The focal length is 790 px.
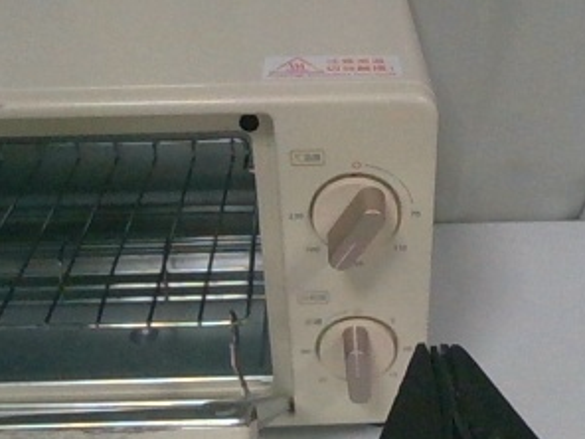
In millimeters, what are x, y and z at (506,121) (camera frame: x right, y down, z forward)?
(146, -67, 523)

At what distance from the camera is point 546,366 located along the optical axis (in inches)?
18.17

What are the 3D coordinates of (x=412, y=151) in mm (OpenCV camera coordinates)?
(46, -27, 302)

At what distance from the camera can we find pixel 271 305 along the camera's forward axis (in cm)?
35.1

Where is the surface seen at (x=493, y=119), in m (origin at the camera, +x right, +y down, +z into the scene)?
(0.136, -0.068, 0.522)

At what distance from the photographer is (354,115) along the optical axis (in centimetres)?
29.5

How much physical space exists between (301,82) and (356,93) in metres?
0.02

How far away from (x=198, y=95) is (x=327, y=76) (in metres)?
0.05

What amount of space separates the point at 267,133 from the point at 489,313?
0.26 m

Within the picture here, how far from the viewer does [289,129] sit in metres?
0.30

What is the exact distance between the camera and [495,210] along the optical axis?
57.6 cm

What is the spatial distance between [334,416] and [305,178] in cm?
13.9

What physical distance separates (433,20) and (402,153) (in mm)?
204

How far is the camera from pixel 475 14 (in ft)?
1.55

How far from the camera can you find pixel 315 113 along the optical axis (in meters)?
0.29

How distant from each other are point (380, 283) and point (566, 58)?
0.24m

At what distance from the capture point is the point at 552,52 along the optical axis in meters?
0.49

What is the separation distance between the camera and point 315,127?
0.977ft
